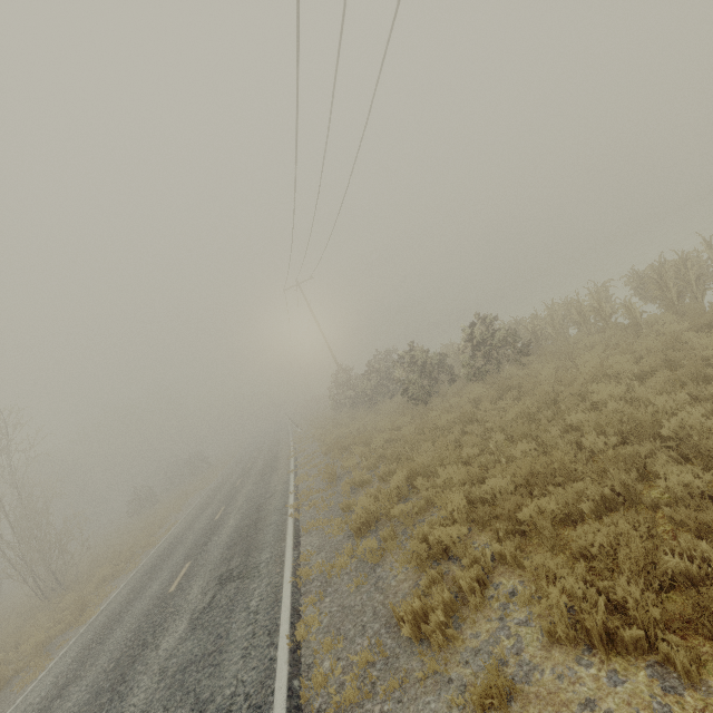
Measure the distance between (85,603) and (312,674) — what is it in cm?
1427

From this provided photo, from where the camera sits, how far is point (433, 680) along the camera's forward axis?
12.8 feet

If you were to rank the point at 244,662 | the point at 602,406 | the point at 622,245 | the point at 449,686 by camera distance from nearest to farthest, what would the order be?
the point at 449,686 < the point at 244,662 < the point at 602,406 < the point at 622,245

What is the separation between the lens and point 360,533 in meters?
7.90

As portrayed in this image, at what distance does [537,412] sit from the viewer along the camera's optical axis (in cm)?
907

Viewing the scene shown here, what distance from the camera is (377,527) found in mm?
7938

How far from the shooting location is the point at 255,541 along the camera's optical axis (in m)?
10.4

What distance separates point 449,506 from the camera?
617 cm

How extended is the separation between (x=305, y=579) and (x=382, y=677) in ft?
11.1

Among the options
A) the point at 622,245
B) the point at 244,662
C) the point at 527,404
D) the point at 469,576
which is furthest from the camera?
the point at 622,245

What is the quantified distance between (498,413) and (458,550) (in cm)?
541

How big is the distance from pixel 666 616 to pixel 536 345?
43.0 feet

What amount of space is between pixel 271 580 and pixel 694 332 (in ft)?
37.0

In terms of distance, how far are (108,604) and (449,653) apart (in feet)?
44.4

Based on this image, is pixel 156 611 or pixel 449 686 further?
pixel 156 611

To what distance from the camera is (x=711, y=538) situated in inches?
142

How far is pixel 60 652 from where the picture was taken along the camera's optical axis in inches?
420

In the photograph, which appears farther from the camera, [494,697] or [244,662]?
[244,662]
